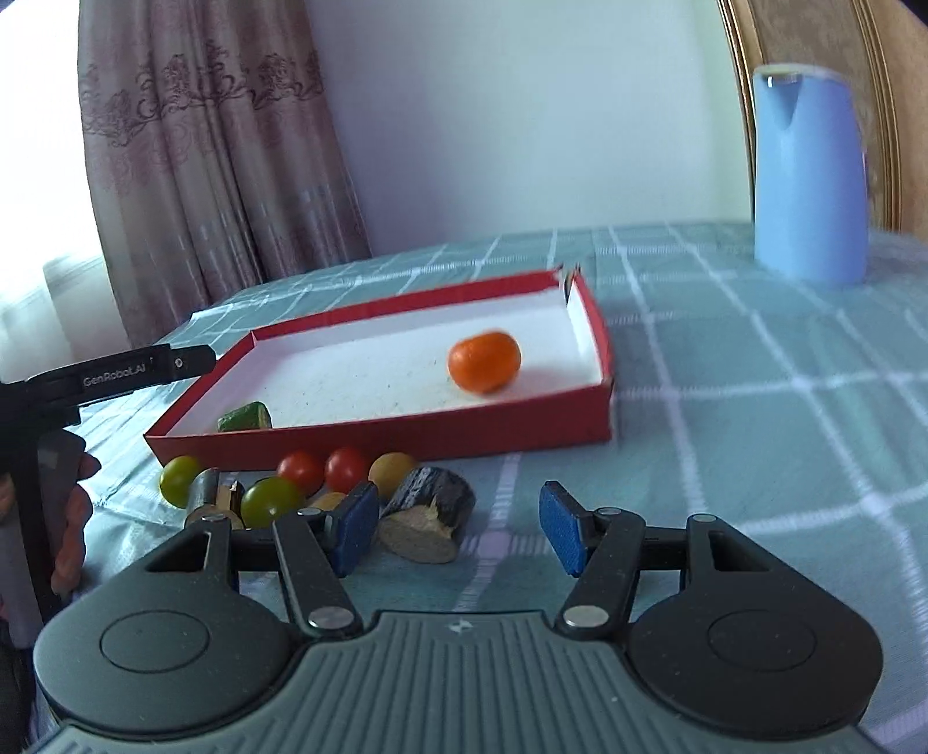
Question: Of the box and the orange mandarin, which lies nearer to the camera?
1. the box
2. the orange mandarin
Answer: 1

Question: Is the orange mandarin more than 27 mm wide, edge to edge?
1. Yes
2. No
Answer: 1

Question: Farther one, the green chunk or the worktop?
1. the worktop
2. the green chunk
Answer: 2

